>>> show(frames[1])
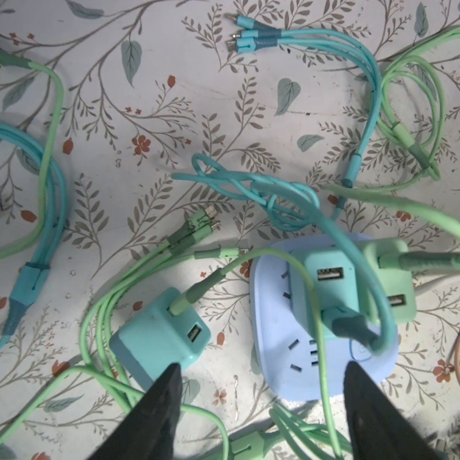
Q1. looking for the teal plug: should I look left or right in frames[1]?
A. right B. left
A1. B. left

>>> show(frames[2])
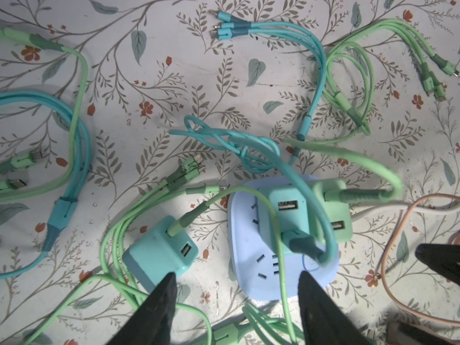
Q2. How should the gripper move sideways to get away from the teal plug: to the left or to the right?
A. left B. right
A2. B. right

